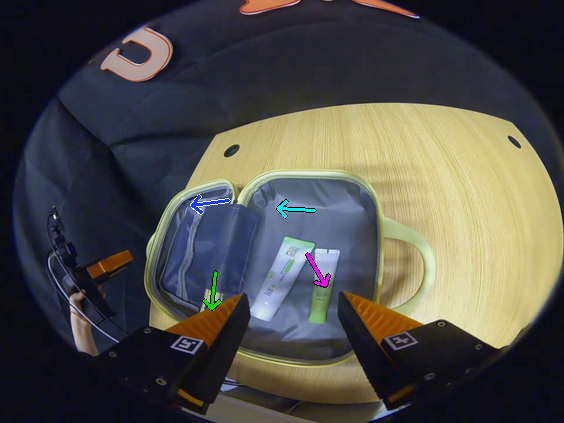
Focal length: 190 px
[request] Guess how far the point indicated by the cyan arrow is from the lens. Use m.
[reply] 0.327 meters
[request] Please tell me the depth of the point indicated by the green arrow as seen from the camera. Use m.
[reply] 0.113 meters
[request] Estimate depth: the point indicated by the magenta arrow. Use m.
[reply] 0.240 meters
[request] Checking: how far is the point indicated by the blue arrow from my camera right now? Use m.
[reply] 0.386 meters
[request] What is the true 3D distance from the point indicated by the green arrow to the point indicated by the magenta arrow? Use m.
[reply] 0.172 meters
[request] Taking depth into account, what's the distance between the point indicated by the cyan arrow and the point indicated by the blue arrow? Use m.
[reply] 0.201 meters
